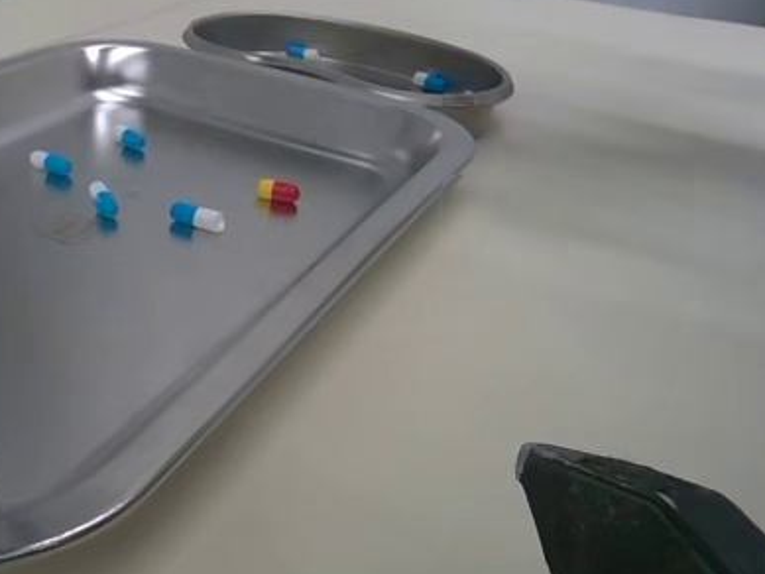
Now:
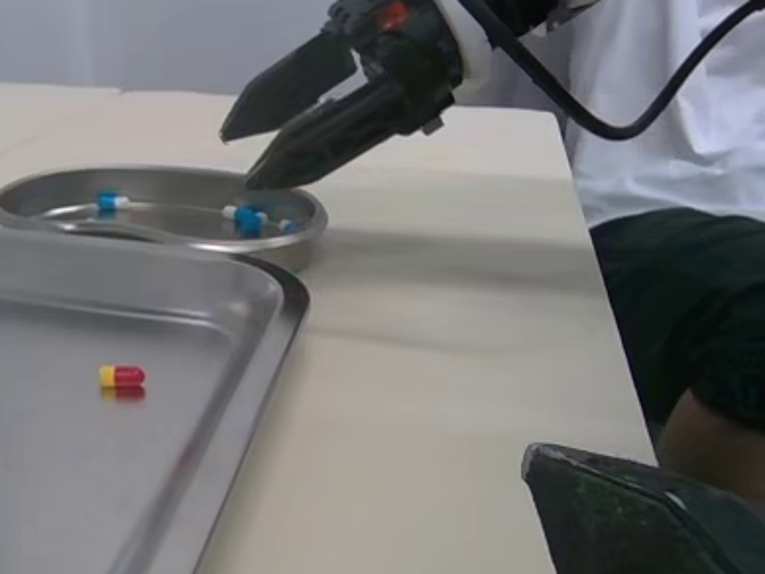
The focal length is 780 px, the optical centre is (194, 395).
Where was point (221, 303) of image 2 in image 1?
[386, 149]
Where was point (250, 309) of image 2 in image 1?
[412, 157]
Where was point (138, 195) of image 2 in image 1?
[328, 50]
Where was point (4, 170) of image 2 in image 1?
[205, 8]
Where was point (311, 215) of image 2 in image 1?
[497, 85]
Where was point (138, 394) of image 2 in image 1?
[290, 210]
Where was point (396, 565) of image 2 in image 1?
[496, 384]
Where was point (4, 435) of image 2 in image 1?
[163, 221]
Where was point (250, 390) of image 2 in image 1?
[396, 210]
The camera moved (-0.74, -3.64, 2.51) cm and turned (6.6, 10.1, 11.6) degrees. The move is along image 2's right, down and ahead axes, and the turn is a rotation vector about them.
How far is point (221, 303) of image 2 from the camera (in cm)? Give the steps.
Match in image 1: (386, 149)
Lens distortion: small
With the camera's turn undone = (386, 149) rotated by (-6.6, -10.1, -11.6) degrees = (201, 230)
Parallax in y = 230 - 303 = -73 px
Pixels from centre = 230 - 395 = -165 px
Depth = (focal length * move down - pixels from centre * move ahead) / parallax = (780 * (-3.64) - (-165) * 2.51) / (-73) = (-2839.2 - (-414.15)) / (-73) = -2425.05 / (-73) = 33.2 cm
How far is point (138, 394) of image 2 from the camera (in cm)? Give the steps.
Match in image 1: (290, 210)
Lens distortion: small
With the camera's turn undone = (290, 210) rotated by (-6.6, -10.1, -11.6) degrees = (123, 301)
Parallax in y = 301 - 394 = -93 px
Pixels from centre = 301 - 395 = -94 px
Depth = (focal length * move down - pixels from centre * move ahead) / parallax = (780 * (-3.64) - (-94) * 2.51) / (-93) = (-2839.2 - (-235.94)) / (-93) = -2603.26 / (-93) = 28.0 cm
